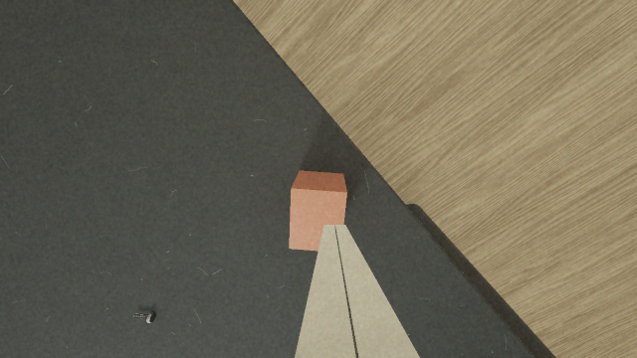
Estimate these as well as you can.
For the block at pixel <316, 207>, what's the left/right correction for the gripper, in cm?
left 1.1 cm

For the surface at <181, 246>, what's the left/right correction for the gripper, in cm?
left 16.4 cm

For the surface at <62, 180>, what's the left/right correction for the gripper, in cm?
left 28.2 cm

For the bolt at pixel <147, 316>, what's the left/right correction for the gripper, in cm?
left 21.7 cm

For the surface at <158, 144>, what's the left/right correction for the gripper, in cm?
left 16.8 cm

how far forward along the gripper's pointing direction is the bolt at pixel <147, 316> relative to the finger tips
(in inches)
roughly 4.7 in

